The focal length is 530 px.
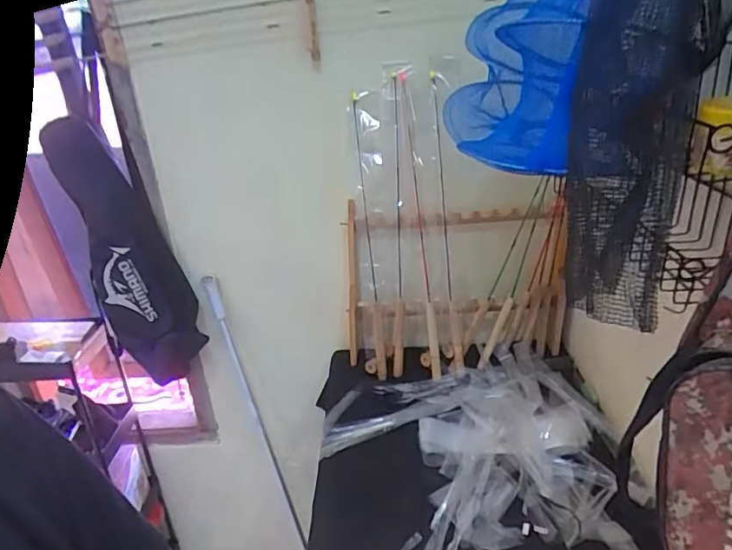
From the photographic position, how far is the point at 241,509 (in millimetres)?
1559

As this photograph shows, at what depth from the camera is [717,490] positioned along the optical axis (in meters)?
0.416

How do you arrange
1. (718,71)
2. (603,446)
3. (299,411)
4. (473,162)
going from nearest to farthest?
(718,71) → (603,446) → (473,162) → (299,411)

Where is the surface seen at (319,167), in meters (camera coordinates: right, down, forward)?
(-0.094, -0.220, 1.085)

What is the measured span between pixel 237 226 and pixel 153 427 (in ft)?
1.916

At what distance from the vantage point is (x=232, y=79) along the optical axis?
1.028 meters

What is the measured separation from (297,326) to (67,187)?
1.874 feet

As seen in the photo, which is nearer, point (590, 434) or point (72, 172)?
point (590, 434)

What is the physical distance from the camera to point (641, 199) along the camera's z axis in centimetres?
62.0

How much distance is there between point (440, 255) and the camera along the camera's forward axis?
111.0cm

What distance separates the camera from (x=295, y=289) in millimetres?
1248

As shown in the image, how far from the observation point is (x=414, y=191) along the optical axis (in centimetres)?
108.2

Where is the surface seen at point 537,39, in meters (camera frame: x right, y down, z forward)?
(0.191, -0.262, 0.590)

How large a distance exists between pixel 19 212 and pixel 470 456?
1184 millimetres

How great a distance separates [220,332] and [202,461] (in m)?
0.551

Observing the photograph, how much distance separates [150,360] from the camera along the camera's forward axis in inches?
44.55

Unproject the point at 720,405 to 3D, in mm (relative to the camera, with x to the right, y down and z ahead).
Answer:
(274, 101, 410)

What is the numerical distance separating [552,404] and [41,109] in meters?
1.184

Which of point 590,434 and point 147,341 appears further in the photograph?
point 147,341

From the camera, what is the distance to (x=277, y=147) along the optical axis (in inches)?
43.84

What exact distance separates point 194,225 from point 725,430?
1.103 metres

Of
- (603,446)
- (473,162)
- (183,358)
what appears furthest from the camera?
(183,358)

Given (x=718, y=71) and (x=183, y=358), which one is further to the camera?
(x=183, y=358)
